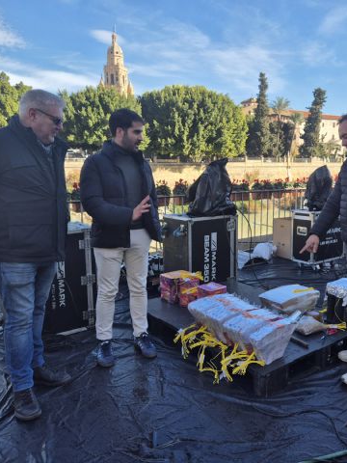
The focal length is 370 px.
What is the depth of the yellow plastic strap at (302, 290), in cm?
330.1
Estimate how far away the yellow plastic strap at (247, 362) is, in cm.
244.3
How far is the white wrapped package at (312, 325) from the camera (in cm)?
294.1
